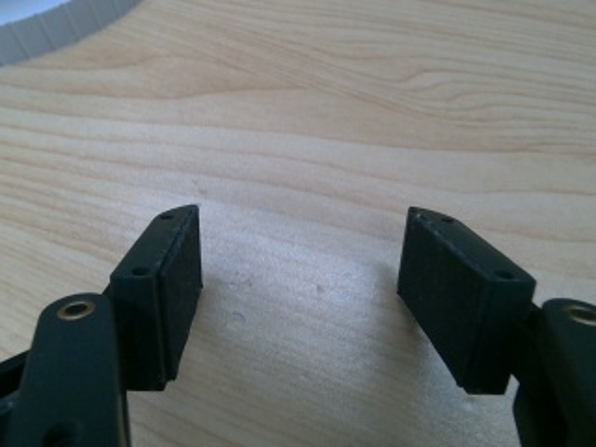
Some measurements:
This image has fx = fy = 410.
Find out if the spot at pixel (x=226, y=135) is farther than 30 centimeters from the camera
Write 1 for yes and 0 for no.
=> 0
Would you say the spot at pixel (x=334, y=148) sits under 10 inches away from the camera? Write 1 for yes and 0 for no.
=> 1
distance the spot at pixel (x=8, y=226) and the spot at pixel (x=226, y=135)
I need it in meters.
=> Looks like 0.073 meters.
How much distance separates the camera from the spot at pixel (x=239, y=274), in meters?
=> Depth: 0.111 meters.
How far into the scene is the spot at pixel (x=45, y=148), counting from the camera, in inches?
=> About 5.1 inches from the camera.
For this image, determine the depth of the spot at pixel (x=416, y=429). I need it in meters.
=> About 0.094 meters.
